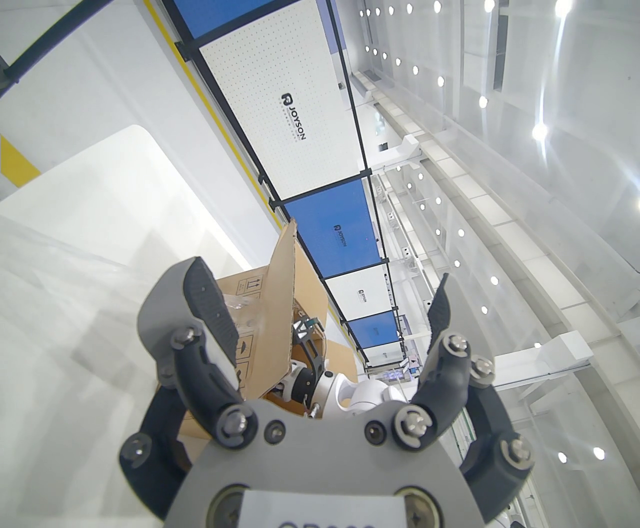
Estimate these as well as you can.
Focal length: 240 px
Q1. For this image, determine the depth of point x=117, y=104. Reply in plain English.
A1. 3.5 ft, roughly.

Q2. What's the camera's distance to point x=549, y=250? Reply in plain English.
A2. Maybe 13.9 ft.

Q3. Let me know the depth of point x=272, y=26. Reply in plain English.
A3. Depth: 5.5 ft.

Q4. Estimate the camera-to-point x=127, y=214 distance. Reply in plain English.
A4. 1.2 ft.

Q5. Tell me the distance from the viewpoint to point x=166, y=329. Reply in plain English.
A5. Depth: 0.3 ft.

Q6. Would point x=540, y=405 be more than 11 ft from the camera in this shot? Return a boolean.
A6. True

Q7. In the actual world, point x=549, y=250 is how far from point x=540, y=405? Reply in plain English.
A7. roughly 10.7 ft

